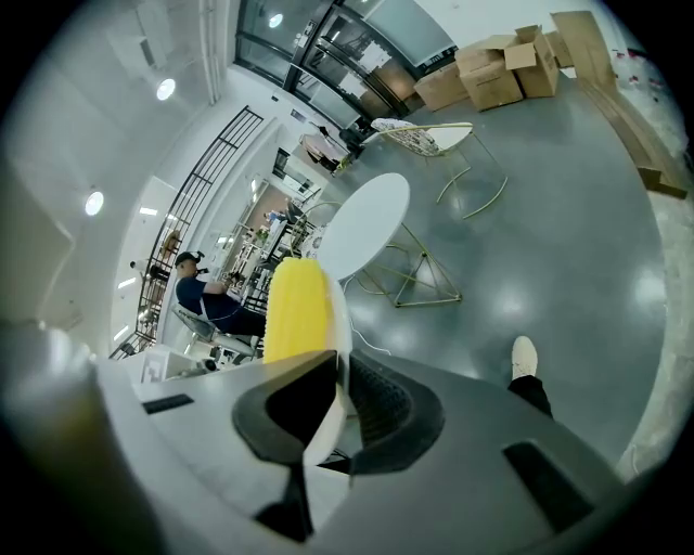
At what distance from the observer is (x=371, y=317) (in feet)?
3.99

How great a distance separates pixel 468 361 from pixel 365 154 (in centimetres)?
421.7

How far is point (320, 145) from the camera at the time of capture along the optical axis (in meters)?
3.65

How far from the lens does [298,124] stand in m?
3.50

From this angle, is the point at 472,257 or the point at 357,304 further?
the point at 357,304

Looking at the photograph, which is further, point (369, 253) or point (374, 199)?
point (374, 199)

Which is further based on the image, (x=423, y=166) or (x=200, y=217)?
(x=200, y=217)

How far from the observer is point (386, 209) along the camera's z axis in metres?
0.49

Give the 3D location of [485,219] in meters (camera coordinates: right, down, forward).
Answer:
(0.858, -0.331, 0.799)

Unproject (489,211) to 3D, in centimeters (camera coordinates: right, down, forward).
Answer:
(89.4, -38.2, 78.6)

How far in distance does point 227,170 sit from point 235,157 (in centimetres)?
45.8

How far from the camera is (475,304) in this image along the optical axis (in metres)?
0.70

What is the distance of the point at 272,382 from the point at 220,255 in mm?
5480

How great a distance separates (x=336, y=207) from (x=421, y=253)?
2.53 meters

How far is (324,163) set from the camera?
13.654ft

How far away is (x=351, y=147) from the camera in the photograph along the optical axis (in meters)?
3.53

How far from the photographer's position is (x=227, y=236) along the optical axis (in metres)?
4.23

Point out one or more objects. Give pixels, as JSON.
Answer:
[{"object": "corn", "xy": [294, 309]}, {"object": "seated person", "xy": [211, 298]}]
